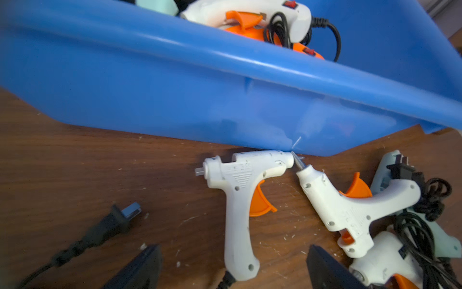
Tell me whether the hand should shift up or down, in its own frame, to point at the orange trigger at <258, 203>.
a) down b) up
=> a)
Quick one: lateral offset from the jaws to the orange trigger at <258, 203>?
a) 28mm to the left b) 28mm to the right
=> b)
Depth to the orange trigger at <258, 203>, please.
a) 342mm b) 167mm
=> b)
